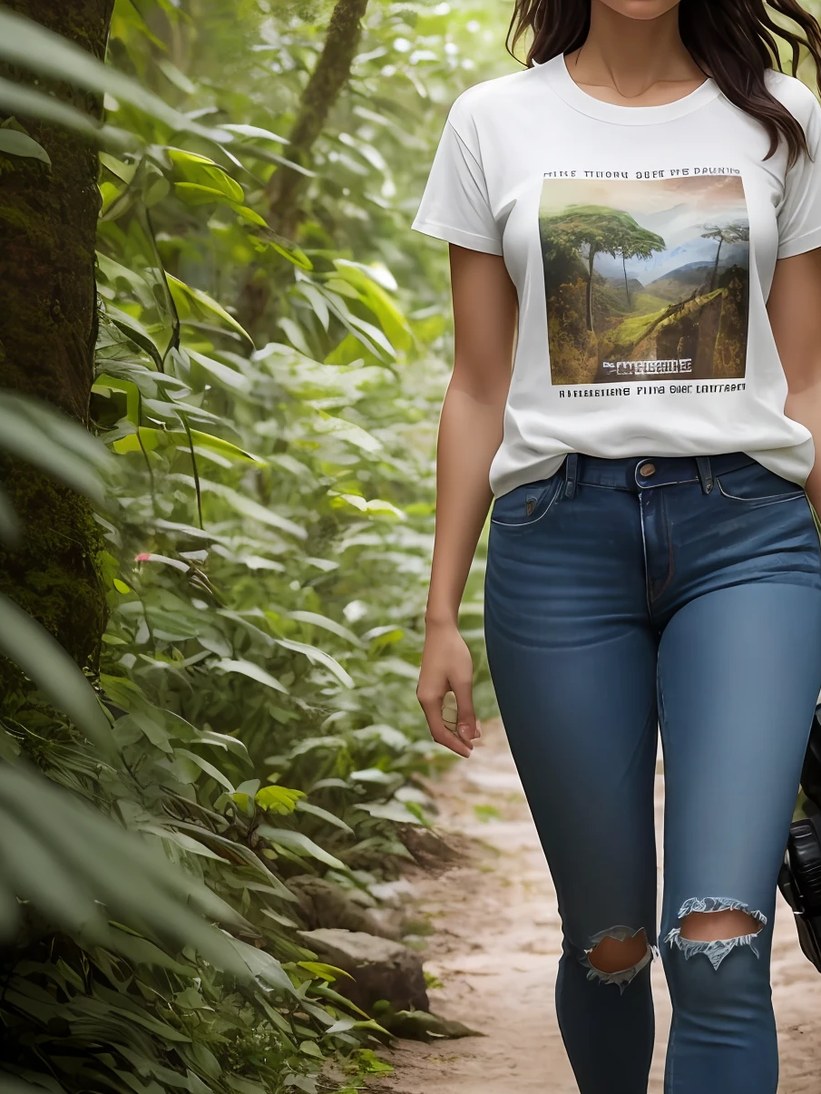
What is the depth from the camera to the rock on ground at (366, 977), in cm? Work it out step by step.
Edge pixels: (297, 936), (427, 1009)
True size parallel to the image plane ≈ 35.2 cm
Size in the image = sqrt((427 - 297)^2 + (1009 - 936)^2) = 149 px
Focal length ≈ 1530 px
Distance = focal length * true size / size in the image = 1530 * 35.2 / 149 = 361.4 cm
